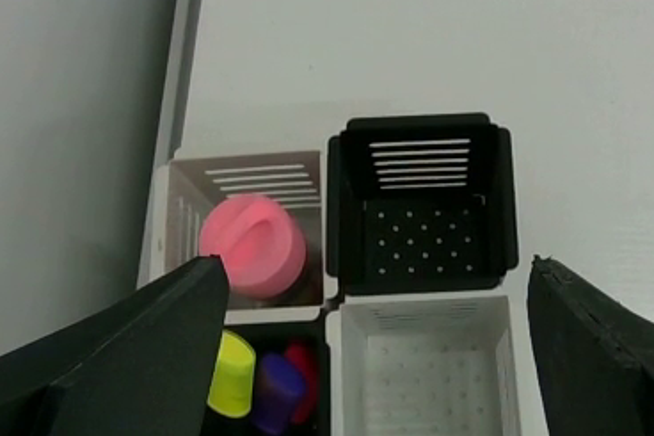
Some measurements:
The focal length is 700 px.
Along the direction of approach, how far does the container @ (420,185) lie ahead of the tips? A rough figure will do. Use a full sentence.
The forward offset of the container @ (420,185) from the gripper's fingertips along the gripper's axis is 18 cm.
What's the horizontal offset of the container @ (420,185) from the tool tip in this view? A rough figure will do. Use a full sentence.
The arm's lateral step to align the jaws with the container @ (420,185) is 2 cm to the right.
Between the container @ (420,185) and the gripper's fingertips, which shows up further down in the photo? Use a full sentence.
The gripper's fingertips are further down in the photo.
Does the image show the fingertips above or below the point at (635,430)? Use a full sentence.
The fingertips appear above the point at (635,430) in the image.
